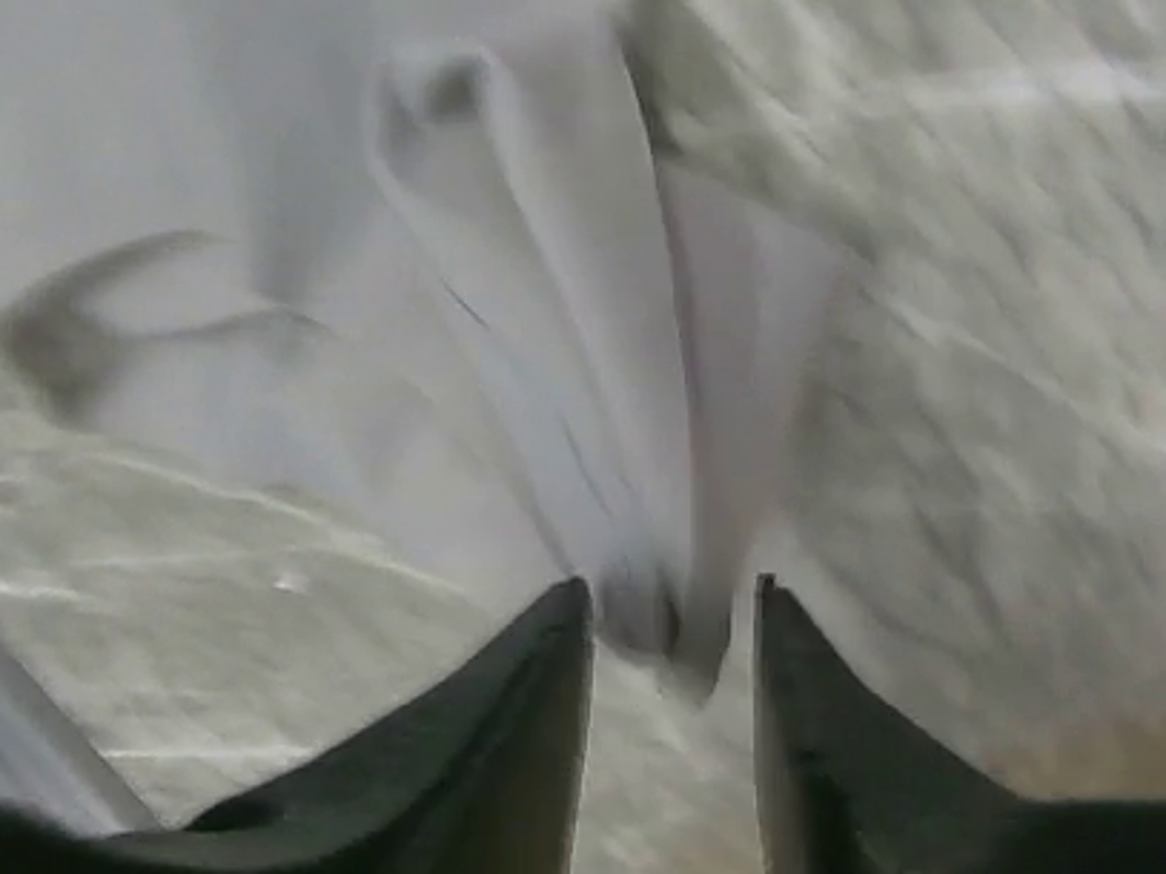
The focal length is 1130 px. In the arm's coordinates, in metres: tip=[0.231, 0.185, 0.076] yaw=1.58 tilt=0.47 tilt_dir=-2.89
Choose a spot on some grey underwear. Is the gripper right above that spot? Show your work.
Grey underwear: pixel (542, 219)
Where the gripper would land: (715, 452)
Offset right in the picture ≈ -0.029 m
Offset up in the picture ≈ 0.040 m
Picture right, in the arm's axes = (cos(yaw), sin(yaw)) = (cos(1.58), sin(1.58)) = (-0.009, 1.000)
Picture up, in the arm's axes = (-sin(yaw), cos(yaw)) = (-1.000, -0.009)
Move = offset right × picture right + offset up × picture up = -0.029 × (-0.009, 1.000) + 0.040 × (-1.000, -0.009) = (-0.040, -0.029) m
Target = tip + move = (0.231, 0.185) + (-0.040, -0.029) = (0.191, 0.156) m
Length of the move = √((-0.040)² + (-0.029)²) = 0.049 m
Lined up (within 0.02 m)? 0.049 ≥ 0.02, so no
